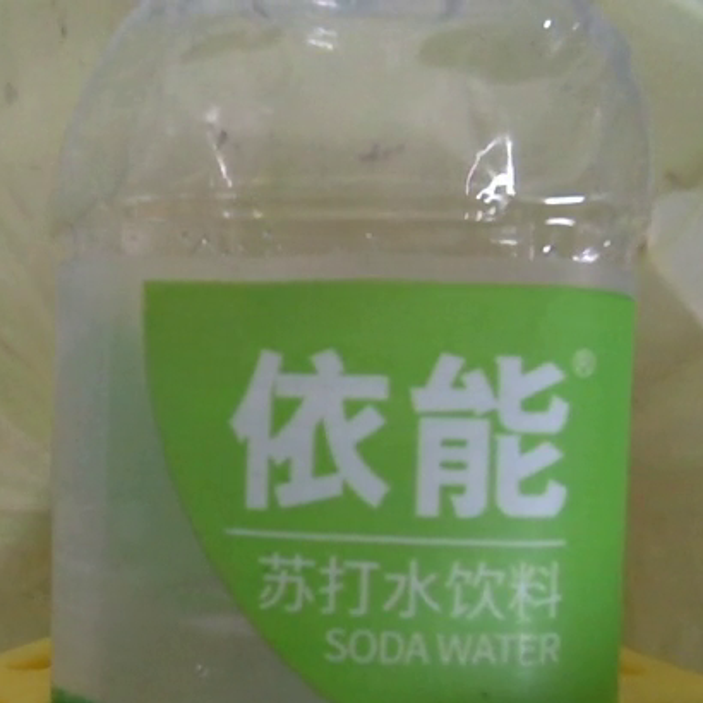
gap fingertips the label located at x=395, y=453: 52 mm.
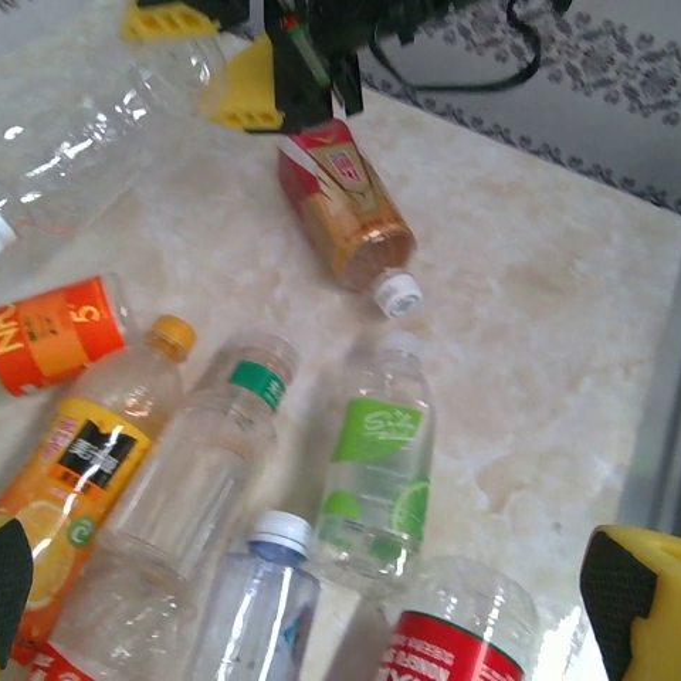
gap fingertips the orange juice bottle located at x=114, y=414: 234 mm.
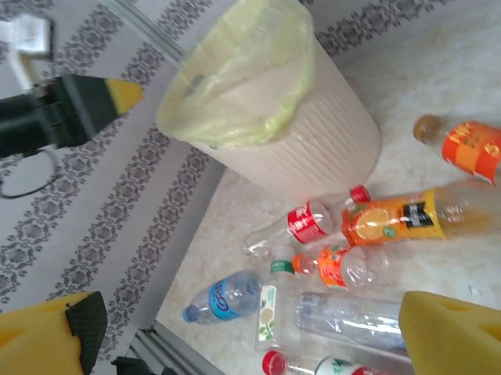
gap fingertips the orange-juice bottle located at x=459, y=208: 319 mm.
